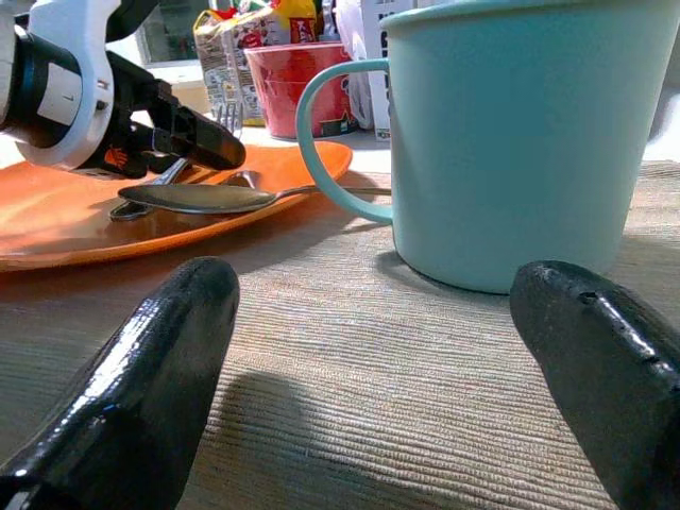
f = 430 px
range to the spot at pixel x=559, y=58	9.8 cm
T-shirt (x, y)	No T-shirt in view
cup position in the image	x=510, y=138
